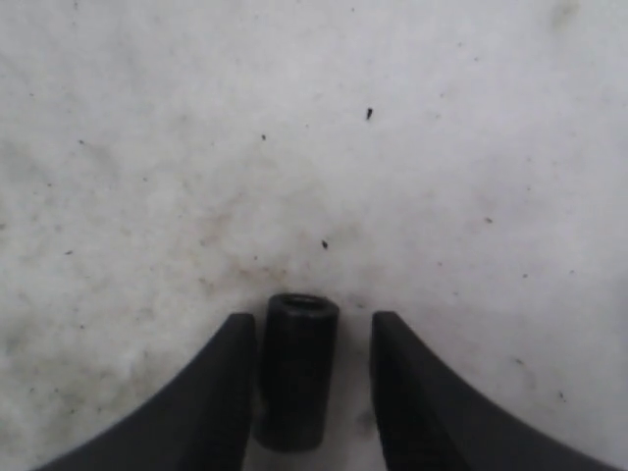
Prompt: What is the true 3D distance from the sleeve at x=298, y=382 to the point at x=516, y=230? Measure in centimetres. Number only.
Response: 6.9

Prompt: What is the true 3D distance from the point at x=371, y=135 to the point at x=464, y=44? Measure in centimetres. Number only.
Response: 3.3

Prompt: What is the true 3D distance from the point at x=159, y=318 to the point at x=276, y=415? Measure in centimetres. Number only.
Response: 3.9

